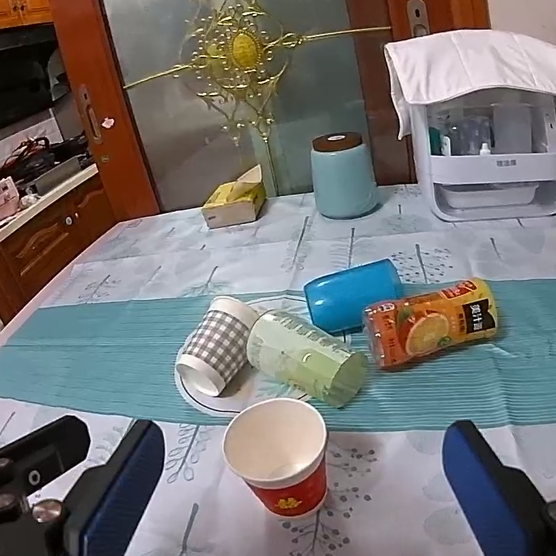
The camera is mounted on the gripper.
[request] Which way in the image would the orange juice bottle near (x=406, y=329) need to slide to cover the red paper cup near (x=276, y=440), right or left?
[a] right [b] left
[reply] b
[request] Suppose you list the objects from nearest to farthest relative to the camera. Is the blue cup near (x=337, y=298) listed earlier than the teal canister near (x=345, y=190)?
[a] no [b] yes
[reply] b
